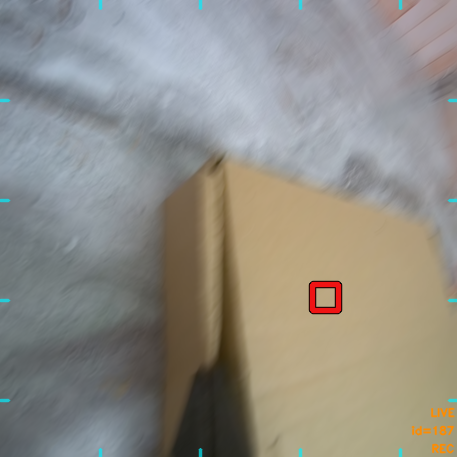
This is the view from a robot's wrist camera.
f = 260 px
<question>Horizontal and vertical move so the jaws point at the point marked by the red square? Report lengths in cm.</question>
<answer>Right: 6.2 cm, then up: 0.1 cm.</answer>
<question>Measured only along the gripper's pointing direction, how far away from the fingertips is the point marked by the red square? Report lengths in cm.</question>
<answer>4.3 cm.</answer>
